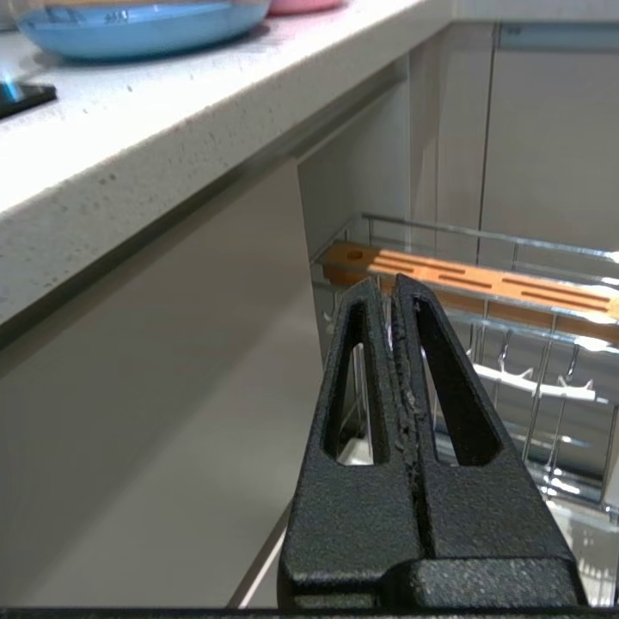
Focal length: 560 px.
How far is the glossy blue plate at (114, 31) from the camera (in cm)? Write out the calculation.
Physical size ≈ 16.0 cm
Opposite edges: (24, 34), (251, 28)
Apparent size = sqrt((251 - 24)^2 + (34 - 28)^2) = 227 px
Depth = focal length * physical size / apparent size = 560 * 16.0 / 227 = 39.5 cm
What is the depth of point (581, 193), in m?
0.71
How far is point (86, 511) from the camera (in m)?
0.31
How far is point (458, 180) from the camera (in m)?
0.77
